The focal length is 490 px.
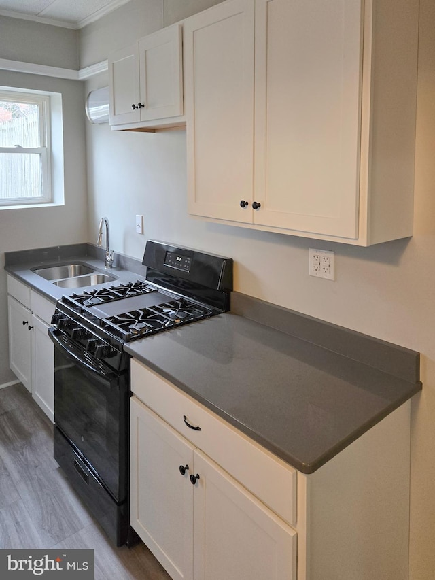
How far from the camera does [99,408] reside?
2.06 metres

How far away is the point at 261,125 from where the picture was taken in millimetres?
1620

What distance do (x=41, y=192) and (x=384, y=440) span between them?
297 cm

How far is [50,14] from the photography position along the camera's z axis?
298 centimetres

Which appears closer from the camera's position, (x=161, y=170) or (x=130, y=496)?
(x=130, y=496)

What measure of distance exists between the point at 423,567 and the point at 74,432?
1.55 meters

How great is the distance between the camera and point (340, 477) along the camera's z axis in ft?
4.23

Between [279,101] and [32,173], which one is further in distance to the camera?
[32,173]

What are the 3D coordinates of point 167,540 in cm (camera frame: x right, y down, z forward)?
(-18, 91, 177)

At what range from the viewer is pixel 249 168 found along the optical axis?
171 cm

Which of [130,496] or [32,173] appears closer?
[130,496]

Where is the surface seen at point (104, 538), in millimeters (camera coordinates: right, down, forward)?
(-488, 1073, 2104)

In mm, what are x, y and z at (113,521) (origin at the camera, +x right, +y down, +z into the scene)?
(-427, 955, 2010)

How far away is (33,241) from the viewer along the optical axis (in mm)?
3377

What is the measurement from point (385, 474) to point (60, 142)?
297 cm

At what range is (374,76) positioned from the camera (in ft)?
4.24

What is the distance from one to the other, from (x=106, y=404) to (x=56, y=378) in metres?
0.57

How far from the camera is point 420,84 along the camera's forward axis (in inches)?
56.1

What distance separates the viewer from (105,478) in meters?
2.05

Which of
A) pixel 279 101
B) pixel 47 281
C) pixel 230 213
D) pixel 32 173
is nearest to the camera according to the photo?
pixel 279 101

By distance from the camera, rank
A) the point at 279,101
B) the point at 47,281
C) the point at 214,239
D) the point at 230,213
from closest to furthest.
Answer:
the point at 279,101 → the point at 230,213 → the point at 214,239 → the point at 47,281

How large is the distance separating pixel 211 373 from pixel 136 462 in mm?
567

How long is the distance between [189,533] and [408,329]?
38.9 inches
